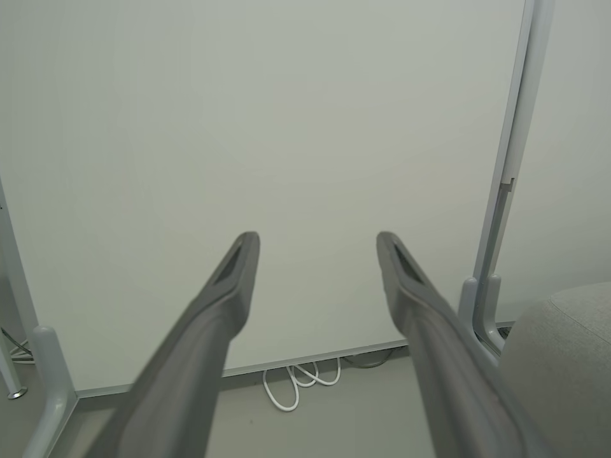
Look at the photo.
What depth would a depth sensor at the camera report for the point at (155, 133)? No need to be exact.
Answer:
Roughly 536mm from the viewpoint.
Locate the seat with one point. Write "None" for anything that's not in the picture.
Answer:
(582, 355)
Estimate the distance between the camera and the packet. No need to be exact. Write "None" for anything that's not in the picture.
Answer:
None
